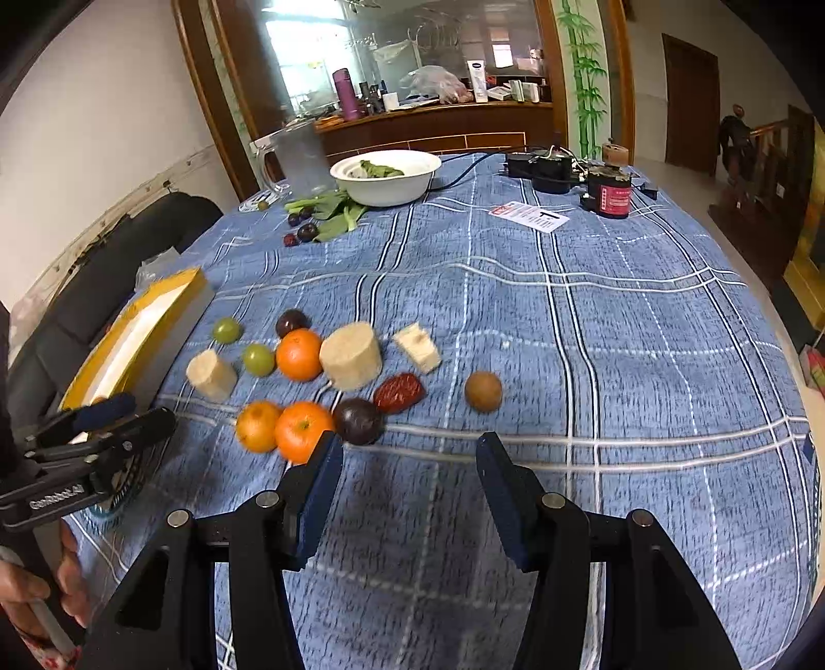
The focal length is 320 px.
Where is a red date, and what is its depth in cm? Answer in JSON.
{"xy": [399, 392], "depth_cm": 17.5}
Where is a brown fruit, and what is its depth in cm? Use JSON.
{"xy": [483, 392], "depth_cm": 16.3}
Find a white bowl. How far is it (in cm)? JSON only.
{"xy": [387, 178], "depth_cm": 33.2}
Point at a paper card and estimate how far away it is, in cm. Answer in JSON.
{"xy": [531, 216], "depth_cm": 31.6}
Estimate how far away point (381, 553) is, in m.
0.128
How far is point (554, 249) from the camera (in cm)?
26.5
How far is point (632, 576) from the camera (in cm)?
4.2
